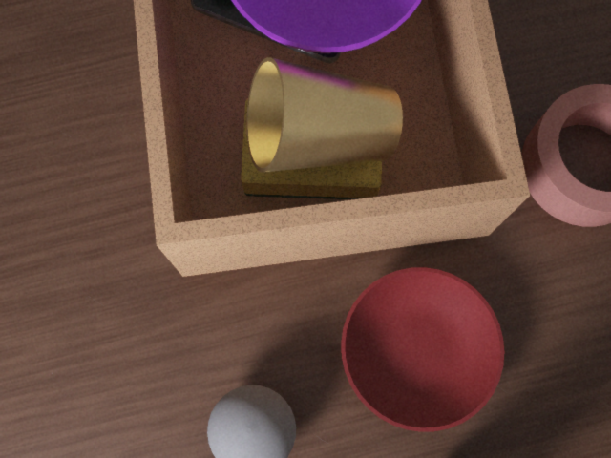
**Question:** Please compute the straight-line distance between the cup at (318,118) and the ball at (251,425). In cm, please.
**Answer:** around 22.2 centimetres

**Question:** Could you work out the distance between the bowl at (422,349) and the spot at pixel (27,29) in cm?
**Answer:** around 45.1 centimetres

**Question:** I'd like to know the distance between the spot at pixel (442,352) and the spot at pixel (362,20). In cm, please.
**Answer:** around 27.4 centimetres

